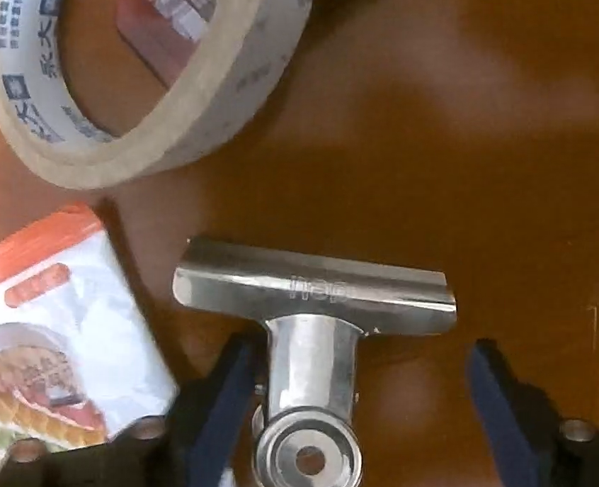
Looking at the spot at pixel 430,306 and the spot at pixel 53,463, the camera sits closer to the spot at pixel 53,463.
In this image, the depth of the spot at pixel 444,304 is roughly 115 millimeters.
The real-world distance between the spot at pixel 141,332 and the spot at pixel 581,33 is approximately 186 millimeters.
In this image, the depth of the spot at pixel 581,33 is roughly 124 millimeters.
